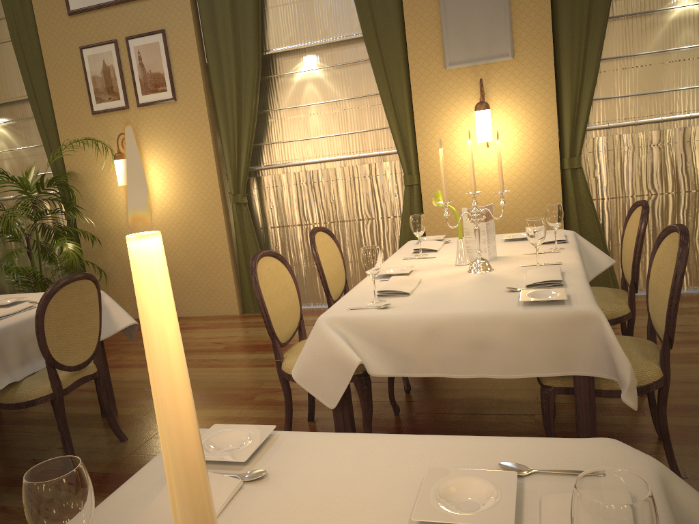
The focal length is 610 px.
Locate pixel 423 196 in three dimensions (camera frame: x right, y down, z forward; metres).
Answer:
(0.61, -0.54, 4.97)

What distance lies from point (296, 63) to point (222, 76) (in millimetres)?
662

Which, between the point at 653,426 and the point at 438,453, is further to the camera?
the point at 653,426

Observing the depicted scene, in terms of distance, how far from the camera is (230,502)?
112 cm

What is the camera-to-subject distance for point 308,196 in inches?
215

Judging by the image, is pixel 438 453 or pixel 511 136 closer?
pixel 438 453

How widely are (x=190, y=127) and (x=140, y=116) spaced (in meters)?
0.53

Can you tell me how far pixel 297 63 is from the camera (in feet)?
17.3

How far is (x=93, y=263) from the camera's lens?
608 cm

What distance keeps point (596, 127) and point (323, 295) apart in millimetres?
2697

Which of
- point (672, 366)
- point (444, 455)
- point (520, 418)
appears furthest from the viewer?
point (672, 366)

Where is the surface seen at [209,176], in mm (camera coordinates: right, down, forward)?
(-1269, -779, 5501)

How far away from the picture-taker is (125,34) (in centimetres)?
546

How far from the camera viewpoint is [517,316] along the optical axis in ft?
6.92

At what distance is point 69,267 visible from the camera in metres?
5.64

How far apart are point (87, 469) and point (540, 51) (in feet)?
13.2

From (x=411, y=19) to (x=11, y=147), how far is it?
4.42m

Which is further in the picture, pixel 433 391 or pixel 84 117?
pixel 84 117

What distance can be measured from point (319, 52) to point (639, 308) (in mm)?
3295

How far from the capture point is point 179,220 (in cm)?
569

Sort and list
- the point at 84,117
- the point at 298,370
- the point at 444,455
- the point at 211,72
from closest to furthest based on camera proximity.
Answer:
the point at 444,455, the point at 298,370, the point at 211,72, the point at 84,117

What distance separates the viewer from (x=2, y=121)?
20.8 ft

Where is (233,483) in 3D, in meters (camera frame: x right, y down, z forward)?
(-0.22, 0.42, 1.15)
